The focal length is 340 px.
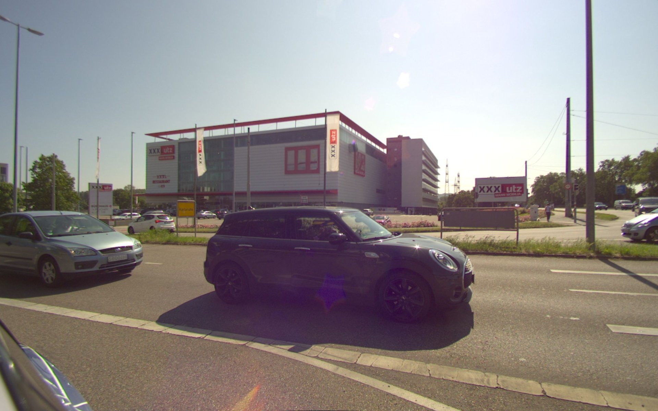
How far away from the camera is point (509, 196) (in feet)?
194

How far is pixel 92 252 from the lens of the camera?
6811 millimetres

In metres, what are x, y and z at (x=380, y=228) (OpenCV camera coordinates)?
(0.97, 0.40, 5.83)

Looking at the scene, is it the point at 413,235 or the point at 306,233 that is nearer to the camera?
the point at 306,233

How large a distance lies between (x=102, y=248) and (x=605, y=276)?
9786 millimetres

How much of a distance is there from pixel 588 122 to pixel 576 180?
31646 millimetres

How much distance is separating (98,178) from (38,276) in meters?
43.6

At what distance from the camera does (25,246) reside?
696 centimetres

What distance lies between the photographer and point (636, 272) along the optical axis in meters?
6.71

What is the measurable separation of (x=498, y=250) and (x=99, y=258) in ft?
31.1

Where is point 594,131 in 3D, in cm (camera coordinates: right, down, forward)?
(705, -184, 890)

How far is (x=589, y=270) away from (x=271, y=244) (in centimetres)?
662

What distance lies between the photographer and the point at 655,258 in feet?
25.7

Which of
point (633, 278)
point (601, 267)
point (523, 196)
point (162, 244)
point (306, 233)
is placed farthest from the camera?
point (523, 196)

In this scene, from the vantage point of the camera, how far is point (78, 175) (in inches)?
2236

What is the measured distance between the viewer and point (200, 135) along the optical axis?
37602mm

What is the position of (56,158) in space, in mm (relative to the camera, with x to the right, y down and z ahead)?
(-38660, -6392, 49323)

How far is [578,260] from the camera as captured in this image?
8101 mm

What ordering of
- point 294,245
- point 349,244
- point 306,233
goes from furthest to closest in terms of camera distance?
point 306,233 > point 294,245 > point 349,244

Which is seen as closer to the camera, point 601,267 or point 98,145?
point 601,267

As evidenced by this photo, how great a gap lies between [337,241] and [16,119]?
24180 mm

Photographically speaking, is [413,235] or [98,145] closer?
[413,235]

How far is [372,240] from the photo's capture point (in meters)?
4.62
